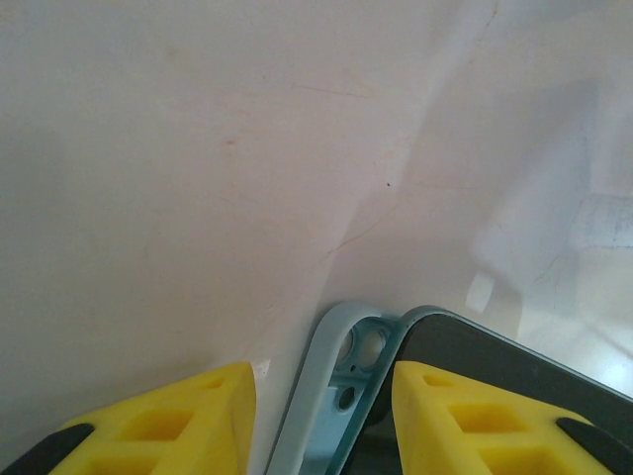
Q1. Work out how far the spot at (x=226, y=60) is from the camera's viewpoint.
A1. Approximately 9.2cm

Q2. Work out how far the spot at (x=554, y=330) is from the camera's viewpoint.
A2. Approximately 26.1cm

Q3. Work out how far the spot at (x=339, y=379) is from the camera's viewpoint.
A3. Approximately 12.7cm

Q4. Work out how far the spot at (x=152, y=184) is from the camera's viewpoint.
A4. Approximately 8.4cm

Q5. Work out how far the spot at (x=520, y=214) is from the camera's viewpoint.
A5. Approximately 20.7cm

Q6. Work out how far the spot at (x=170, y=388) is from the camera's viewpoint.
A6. Approximately 7.7cm

